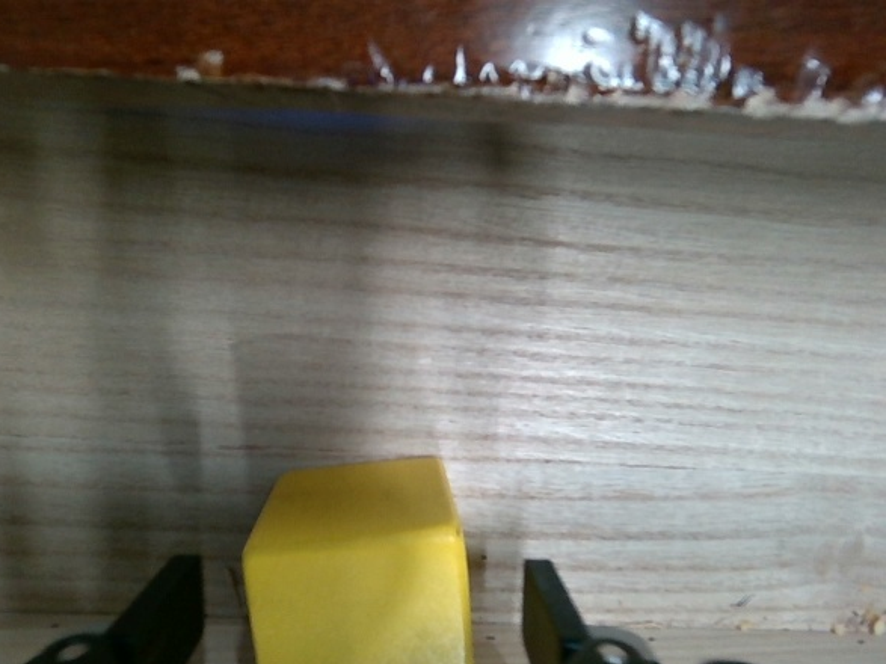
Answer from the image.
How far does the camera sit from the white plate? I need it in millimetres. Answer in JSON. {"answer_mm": null}
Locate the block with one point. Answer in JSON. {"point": [363, 590]}
